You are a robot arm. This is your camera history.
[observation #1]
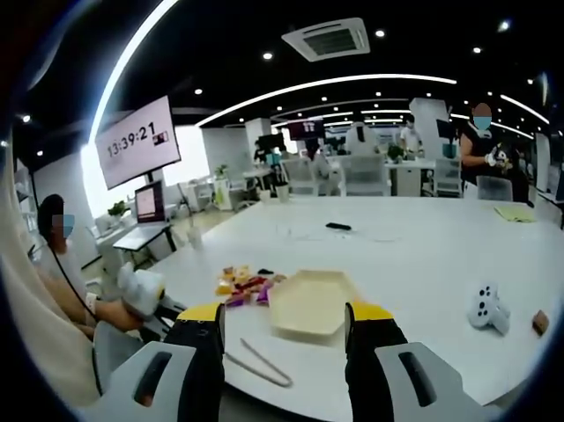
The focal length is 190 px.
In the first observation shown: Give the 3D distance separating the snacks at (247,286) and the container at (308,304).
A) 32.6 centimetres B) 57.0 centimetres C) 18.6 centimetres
C) 18.6 centimetres
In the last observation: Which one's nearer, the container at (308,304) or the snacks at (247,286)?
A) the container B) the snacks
A) the container
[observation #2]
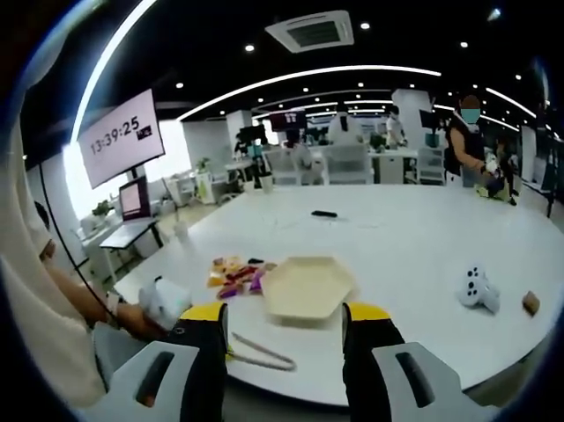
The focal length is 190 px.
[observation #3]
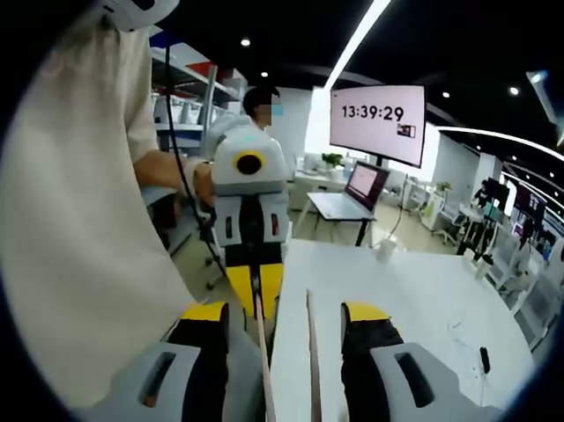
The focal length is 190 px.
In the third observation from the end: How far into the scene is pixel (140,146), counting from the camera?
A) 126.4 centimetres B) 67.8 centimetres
B) 67.8 centimetres
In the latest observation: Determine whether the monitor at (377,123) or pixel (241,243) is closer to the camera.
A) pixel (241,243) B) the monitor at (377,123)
A) pixel (241,243)
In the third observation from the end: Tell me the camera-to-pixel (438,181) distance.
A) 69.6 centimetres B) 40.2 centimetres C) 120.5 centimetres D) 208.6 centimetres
D) 208.6 centimetres
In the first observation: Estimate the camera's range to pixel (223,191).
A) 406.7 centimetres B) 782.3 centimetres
A) 406.7 centimetres
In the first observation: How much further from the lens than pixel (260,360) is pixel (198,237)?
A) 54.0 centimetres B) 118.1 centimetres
A) 54.0 centimetres
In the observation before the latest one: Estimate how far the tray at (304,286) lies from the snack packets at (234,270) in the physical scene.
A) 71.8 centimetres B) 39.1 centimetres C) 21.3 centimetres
C) 21.3 centimetres
